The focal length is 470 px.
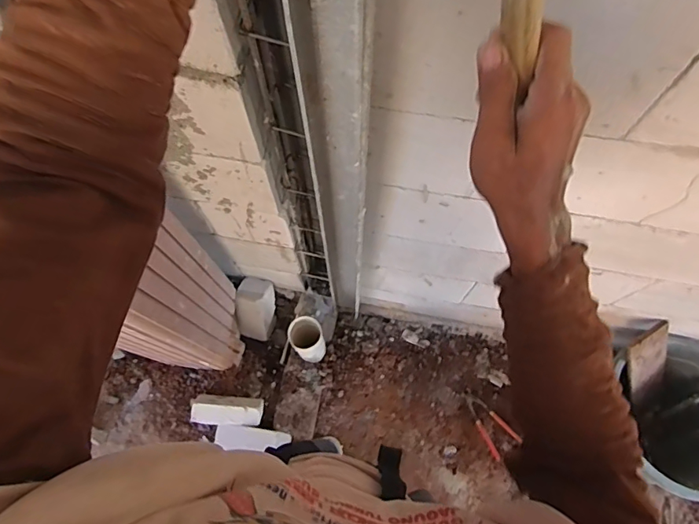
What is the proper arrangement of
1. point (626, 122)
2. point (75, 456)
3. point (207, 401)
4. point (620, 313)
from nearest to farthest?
point (75, 456) < point (626, 122) < point (620, 313) < point (207, 401)

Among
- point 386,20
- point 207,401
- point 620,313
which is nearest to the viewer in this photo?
point 386,20

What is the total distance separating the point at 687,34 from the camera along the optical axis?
17.12 inches

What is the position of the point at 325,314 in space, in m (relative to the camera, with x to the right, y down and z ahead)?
(-0.080, 0.174, 1.550)

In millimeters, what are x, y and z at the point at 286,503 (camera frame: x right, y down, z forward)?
(-50, 191, 369)

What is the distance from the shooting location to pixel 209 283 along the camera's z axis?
1.152 metres

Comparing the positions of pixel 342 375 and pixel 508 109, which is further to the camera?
pixel 342 375

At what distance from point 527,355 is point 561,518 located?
0.112 metres

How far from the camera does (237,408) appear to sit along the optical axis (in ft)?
4.445

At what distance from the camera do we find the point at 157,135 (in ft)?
0.916

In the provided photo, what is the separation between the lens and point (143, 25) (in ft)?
0.747

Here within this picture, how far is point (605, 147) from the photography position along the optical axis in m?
0.601

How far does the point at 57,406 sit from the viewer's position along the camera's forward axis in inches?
9.17

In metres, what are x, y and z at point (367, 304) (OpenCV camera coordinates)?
(0.056, 0.138, 1.535)

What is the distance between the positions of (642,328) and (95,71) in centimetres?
132.0

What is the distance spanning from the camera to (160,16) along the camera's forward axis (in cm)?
23.1

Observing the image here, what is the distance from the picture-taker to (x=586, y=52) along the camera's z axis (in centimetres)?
47.2

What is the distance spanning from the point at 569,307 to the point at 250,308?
4.007 feet

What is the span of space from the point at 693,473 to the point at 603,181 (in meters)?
1.013

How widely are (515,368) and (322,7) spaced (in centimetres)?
37.0

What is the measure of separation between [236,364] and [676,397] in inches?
50.81

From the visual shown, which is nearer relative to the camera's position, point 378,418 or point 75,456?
point 75,456

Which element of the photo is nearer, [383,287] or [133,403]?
[383,287]
